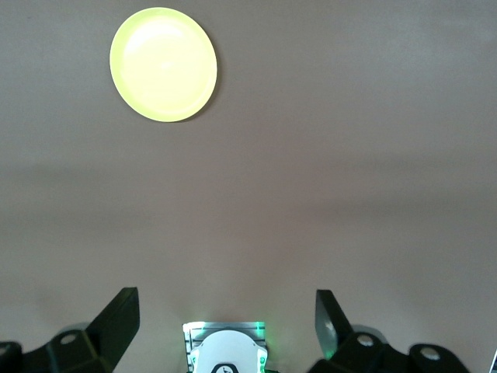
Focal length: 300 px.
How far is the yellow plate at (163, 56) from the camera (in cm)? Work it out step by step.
Physical size: about 18.5 cm
Opposite edges: (122, 24), (203, 105)
Apparent size = sqrt((203 - 122)^2 + (105 - 24)^2) = 115 px
Distance = focal length * physical size / apparent size = 300 * 18.5 / 115 = 48.3 cm
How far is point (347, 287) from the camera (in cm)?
67.8
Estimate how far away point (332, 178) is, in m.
0.59
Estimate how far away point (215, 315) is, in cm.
70.6
